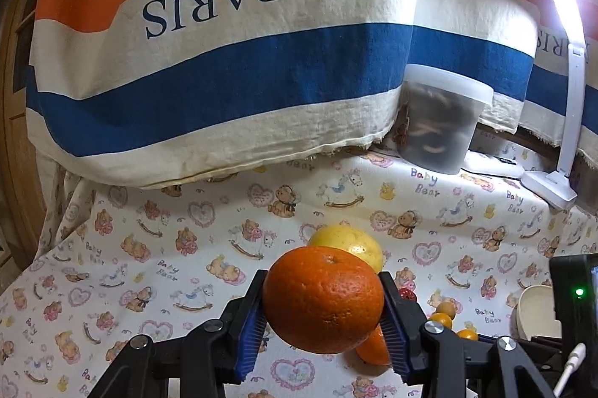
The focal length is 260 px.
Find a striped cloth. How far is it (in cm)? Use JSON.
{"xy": [198, 52], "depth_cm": 16.7}
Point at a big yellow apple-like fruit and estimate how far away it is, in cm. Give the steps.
Pixel: (342, 237)
Endpoints: (317, 230), (382, 257)
Apparent span = sqrt((382 - 317)**2 + (257 - 230)**2) = 70 px
Real span ~ 6.4 cm
Distance from the camera = focal length * real span / apparent span = 260 * 6.4 / 70 = 23.8 cm
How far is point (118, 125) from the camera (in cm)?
17.3
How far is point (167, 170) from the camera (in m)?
0.196
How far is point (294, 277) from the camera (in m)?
0.091
